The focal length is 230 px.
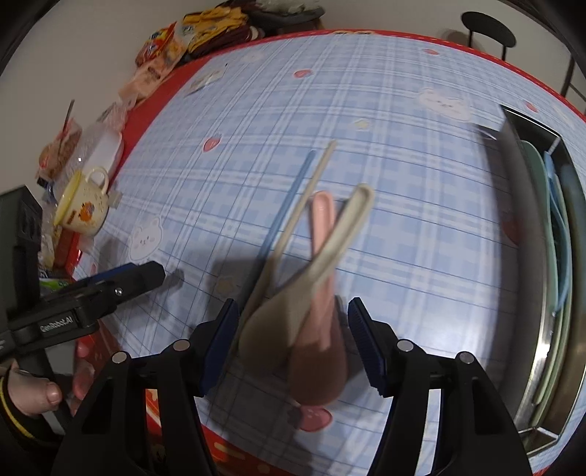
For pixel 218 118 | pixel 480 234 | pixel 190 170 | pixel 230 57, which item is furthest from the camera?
pixel 230 57

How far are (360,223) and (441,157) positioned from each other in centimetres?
10.4

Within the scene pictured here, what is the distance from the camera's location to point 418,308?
125 millimetres

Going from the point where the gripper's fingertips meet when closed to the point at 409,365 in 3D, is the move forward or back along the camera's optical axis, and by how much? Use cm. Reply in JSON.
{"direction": "back", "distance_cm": 6.9}

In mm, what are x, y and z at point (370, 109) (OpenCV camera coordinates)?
(81, -137, 190)

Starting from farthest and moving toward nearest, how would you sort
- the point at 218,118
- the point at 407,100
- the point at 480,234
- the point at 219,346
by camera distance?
1. the point at 218,118
2. the point at 407,100
3. the point at 480,234
4. the point at 219,346

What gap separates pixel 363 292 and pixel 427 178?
0.104 metres

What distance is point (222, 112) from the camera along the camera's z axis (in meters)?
0.263

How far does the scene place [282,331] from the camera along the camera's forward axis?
12.7 cm

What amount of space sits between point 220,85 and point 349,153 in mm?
290

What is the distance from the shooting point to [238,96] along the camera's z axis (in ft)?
0.884

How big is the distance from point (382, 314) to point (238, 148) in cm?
20.9

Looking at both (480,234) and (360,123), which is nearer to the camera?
(480,234)

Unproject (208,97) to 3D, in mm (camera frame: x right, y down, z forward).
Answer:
(-138, -243, 299)

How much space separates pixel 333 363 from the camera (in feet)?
0.381

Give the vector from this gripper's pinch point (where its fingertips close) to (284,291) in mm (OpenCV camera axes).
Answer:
(-6, -7, 6)

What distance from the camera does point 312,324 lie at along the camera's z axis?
12.5cm

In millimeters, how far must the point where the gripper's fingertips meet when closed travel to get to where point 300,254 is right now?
44

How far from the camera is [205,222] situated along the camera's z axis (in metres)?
0.200

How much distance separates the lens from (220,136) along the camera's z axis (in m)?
0.242

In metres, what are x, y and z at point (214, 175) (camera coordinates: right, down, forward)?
(-0.080, -0.071, 0.218)

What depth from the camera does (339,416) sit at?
0.374ft

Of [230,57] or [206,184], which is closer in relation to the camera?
[206,184]

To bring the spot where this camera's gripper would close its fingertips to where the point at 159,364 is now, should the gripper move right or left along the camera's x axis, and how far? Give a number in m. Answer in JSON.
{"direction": "left", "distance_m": 0.048}

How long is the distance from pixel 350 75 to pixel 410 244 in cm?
22.7

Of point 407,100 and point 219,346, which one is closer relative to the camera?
point 219,346

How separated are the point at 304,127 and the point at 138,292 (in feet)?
0.672
